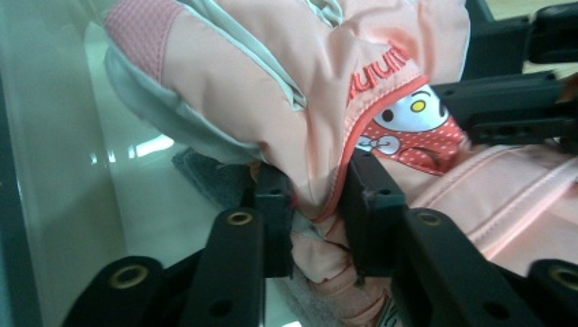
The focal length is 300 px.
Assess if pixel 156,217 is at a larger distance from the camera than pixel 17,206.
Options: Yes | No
Yes
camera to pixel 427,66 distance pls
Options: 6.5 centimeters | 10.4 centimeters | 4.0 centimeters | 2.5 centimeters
10.4 centimeters
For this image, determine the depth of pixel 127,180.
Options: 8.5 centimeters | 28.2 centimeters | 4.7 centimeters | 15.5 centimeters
15.5 centimeters
